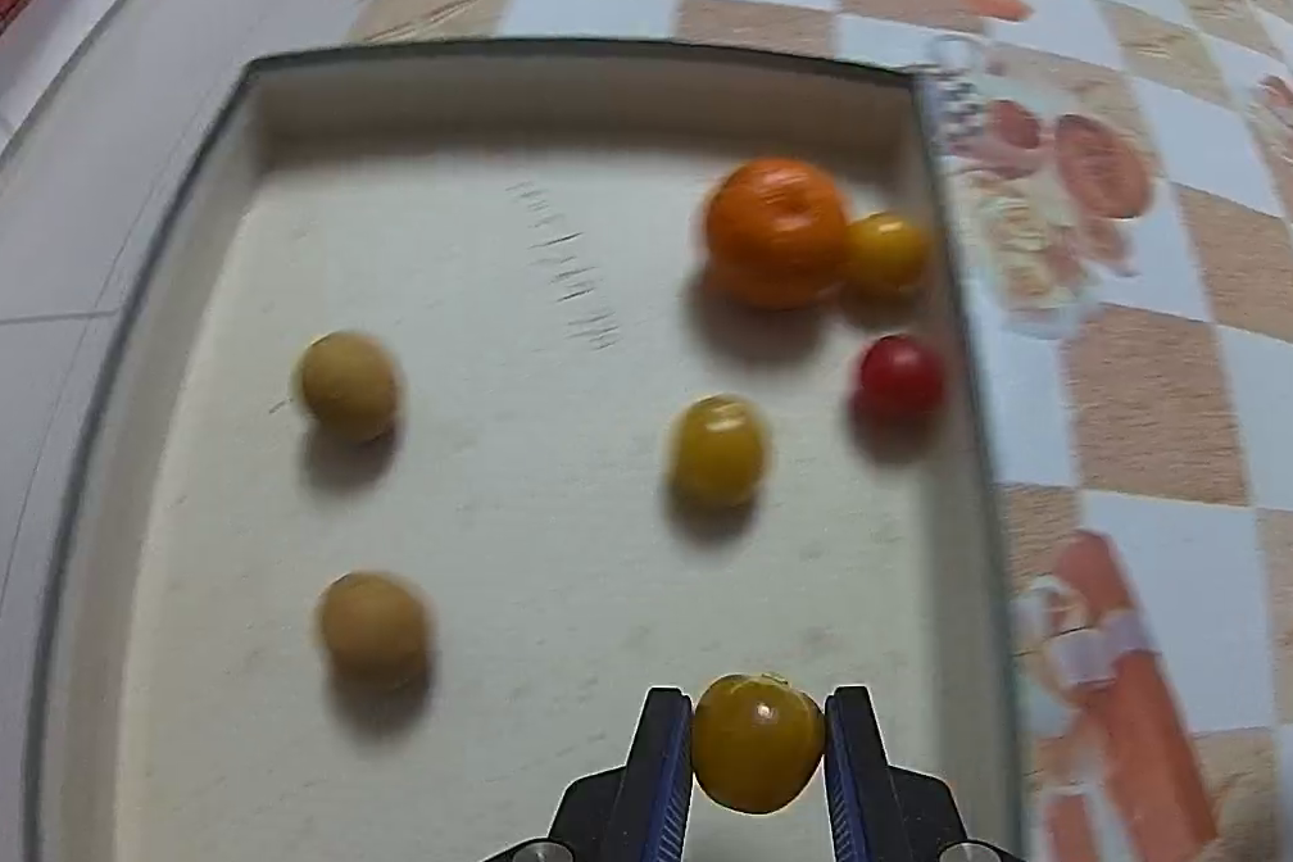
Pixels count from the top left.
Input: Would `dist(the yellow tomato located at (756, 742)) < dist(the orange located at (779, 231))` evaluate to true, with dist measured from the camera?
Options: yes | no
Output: yes
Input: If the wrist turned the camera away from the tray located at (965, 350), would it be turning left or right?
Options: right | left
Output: left
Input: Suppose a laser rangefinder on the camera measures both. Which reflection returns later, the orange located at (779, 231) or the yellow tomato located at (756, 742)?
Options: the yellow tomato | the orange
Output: the orange
